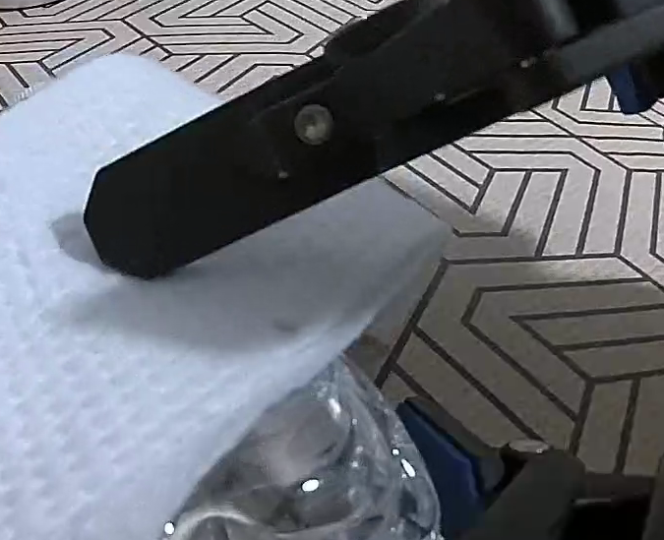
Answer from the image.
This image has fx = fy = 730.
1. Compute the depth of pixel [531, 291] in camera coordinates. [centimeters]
21.7
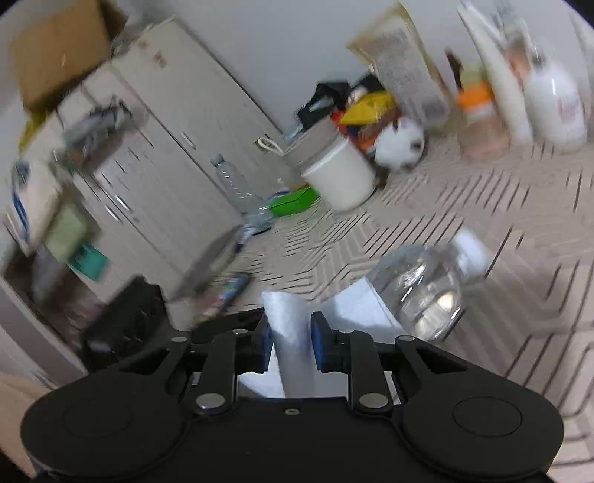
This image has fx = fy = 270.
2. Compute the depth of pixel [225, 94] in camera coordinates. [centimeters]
103.3
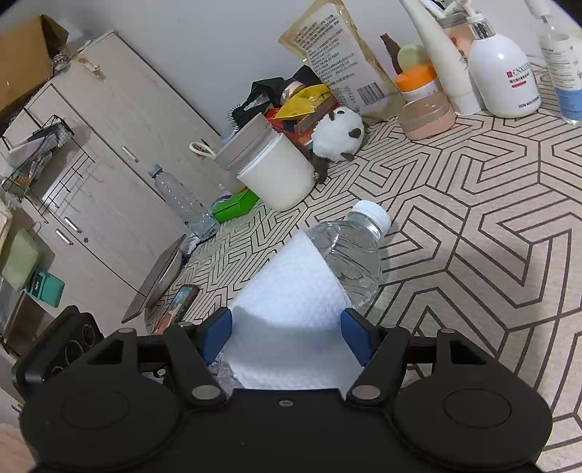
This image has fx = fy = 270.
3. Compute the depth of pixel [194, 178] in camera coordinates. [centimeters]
107.8
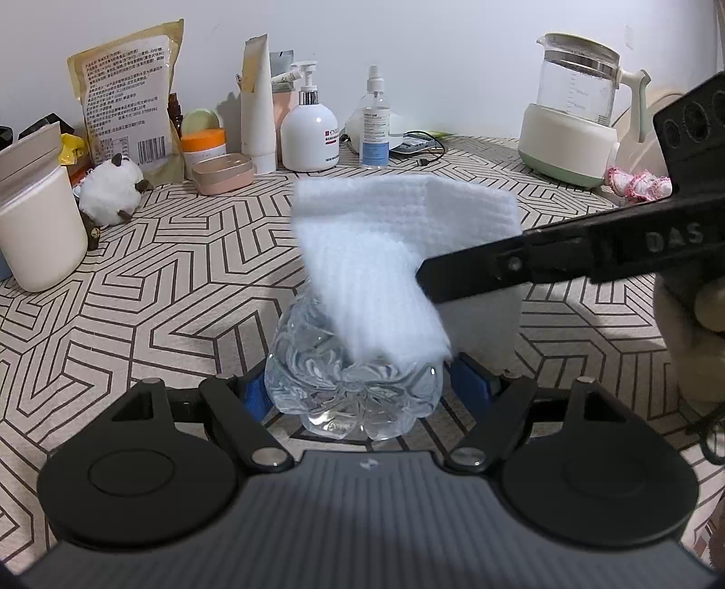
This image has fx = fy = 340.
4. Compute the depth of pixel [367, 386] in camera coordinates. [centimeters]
12.4
